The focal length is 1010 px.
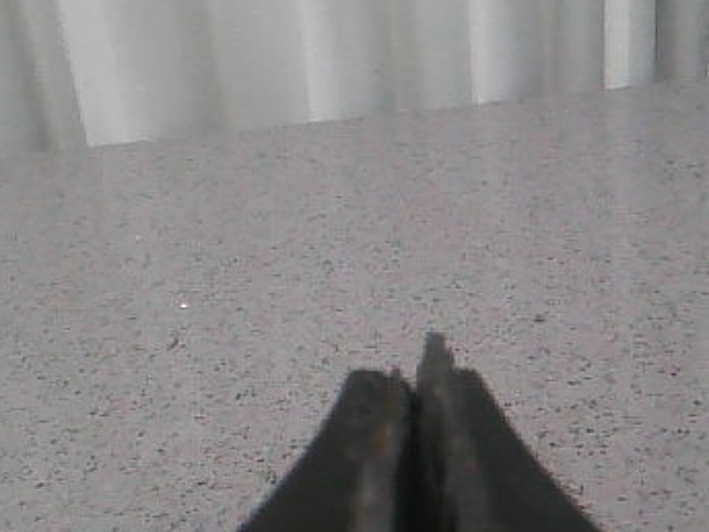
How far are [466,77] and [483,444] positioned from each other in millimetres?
721

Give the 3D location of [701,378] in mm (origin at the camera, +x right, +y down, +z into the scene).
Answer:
(150, 48, 431)

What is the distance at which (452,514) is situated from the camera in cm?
8.9

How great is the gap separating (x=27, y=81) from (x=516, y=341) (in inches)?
19.55

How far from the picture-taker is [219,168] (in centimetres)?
72.8

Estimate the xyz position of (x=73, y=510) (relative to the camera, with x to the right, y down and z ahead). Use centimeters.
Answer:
(-10.9, 9.4, 40.9)

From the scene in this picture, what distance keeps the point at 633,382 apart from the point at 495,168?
263 mm

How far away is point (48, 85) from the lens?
80.1cm

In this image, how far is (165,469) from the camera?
1.390 feet

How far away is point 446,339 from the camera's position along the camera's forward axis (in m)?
0.48

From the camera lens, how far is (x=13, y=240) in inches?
25.80

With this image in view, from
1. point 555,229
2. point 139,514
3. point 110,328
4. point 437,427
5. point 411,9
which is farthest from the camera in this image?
point 411,9

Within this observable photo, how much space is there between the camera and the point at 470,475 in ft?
0.30

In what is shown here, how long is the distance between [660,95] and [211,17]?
0.35 metres

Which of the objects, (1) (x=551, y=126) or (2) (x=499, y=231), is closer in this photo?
(2) (x=499, y=231)

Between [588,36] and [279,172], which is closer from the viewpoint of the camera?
[279,172]

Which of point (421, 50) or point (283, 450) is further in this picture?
point (421, 50)

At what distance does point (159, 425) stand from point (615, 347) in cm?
20.6

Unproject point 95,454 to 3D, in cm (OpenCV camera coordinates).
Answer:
(-10.8, 7.9, 43.9)

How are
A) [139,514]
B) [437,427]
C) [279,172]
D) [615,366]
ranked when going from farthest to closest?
[279,172], [615,366], [139,514], [437,427]

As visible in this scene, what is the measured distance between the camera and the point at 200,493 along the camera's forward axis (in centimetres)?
40.6

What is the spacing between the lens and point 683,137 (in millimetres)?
679

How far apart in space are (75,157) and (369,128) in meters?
0.23
